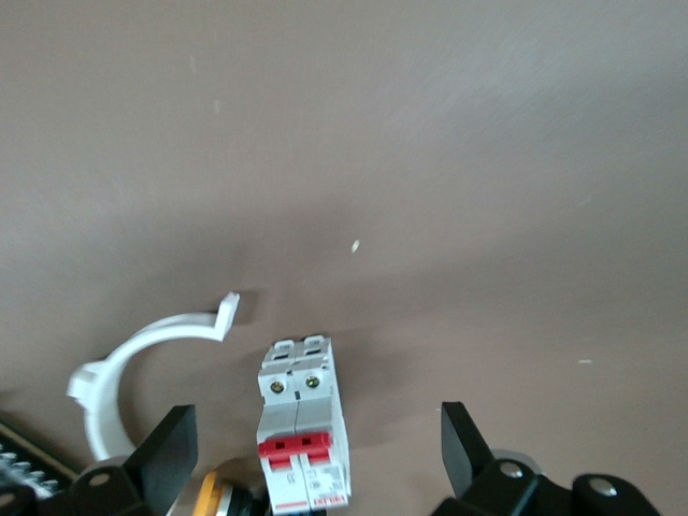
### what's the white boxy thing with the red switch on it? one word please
breaker

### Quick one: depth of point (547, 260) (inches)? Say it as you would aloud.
Nine inches.

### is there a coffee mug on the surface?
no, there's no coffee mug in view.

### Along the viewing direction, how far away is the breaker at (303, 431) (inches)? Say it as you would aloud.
Seven inches.

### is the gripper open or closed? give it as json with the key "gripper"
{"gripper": "open"}

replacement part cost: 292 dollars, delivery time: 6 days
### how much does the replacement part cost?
292 dollars

